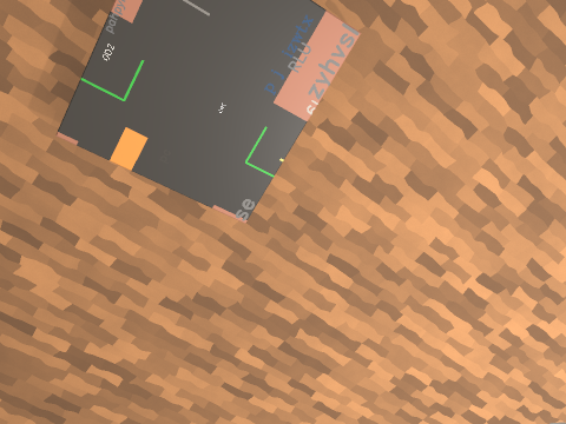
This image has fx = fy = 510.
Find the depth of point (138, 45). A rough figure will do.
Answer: The camera is 13 in from point (138, 45).
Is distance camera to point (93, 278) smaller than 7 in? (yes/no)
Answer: no
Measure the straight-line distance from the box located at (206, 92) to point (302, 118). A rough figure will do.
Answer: Around 3 in, point to point.
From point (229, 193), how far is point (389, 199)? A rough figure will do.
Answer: Straight line: 6 in.
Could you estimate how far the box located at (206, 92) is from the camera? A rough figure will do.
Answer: 14 in, roughly.
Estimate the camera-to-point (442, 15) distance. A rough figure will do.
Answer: Roughly 15 in from the viewpoint.
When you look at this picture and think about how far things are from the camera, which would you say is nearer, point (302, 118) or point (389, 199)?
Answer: Point (302, 118) is closer to the camera.
